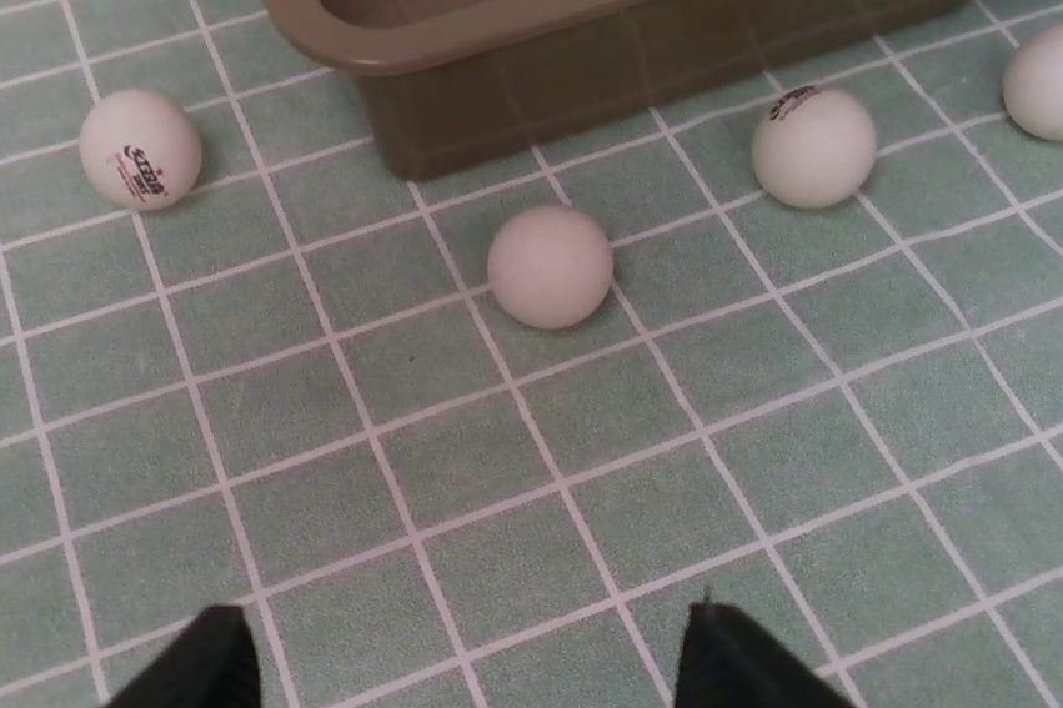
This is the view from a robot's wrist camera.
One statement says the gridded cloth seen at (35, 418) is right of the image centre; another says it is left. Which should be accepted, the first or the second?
the second
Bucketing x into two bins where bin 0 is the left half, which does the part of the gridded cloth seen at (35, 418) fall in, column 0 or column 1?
column 0
